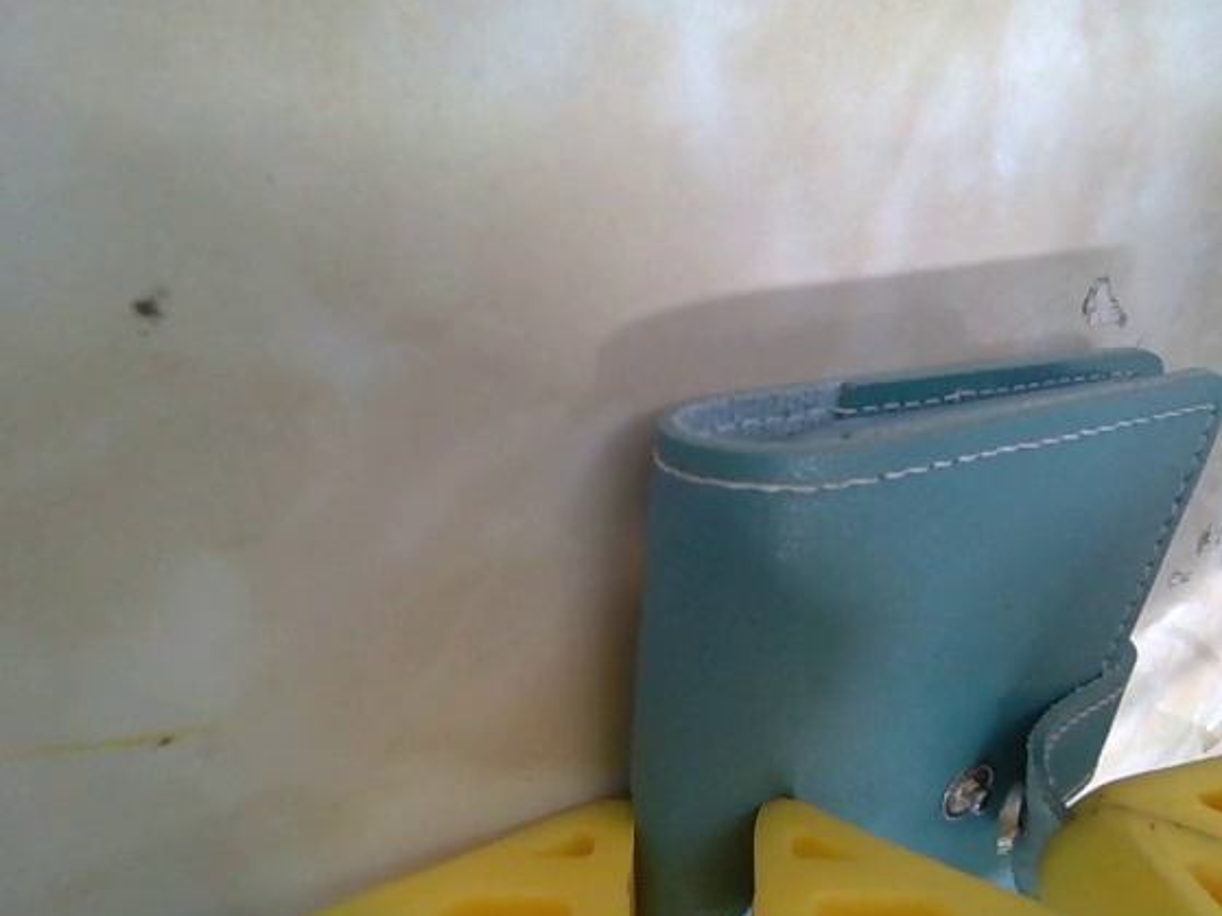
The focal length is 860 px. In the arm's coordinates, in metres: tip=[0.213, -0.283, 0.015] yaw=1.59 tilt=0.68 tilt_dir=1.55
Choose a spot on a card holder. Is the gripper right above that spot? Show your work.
Card holder: pixel (919, 589)
Where the gripper would land: (692, 843)
Gap right in the image ≈ 0.019 m
Gap up in the image ≈ 0.031 m
Image right, in the arm's axes = (cos(yaw), sin(yaw)) = (cos(1.59), sin(1.59)) = (-0.019, 1.000)
Image up, in the arm's axes = (-sin(yaw), cos(yaw)) = (-1.000, -0.019)
Move = gap right × image right + gap up × image up = 0.019 × (-0.019, 1.000) + 0.031 × (-1.000, -0.019) = (-0.031, 0.018) m
New position = tip + move = (0.213, -0.283) + (-0.031, 0.018) = (0.182, -0.265) m
Length of the move = √((-0.031)² + 0.018²) = 0.036 m
Lined up (within 0.02 m)? 0.036 ≥ 0.02, so no
